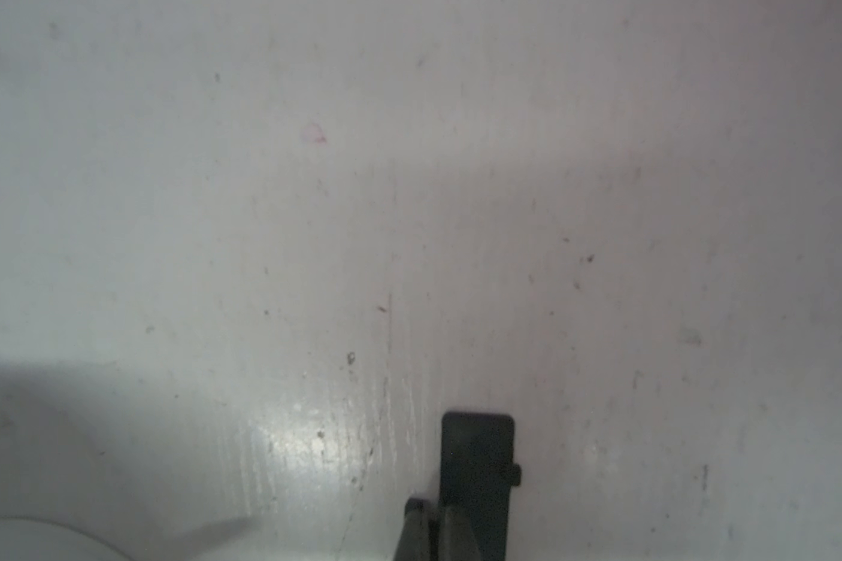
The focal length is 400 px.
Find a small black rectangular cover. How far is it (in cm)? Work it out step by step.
Location: (478, 455)
Edge pixels: (438, 505), (509, 508)
Apparent span = √((509 - 438)² + (508 - 505)²) = 71 px
True span ≈ 1.6 cm
Distance = focal length · true span / apparent span = 400 · 1.6 / 71 = 9.0 cm
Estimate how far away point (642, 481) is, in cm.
9.0
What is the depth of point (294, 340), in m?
0.093
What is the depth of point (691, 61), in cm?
7.7
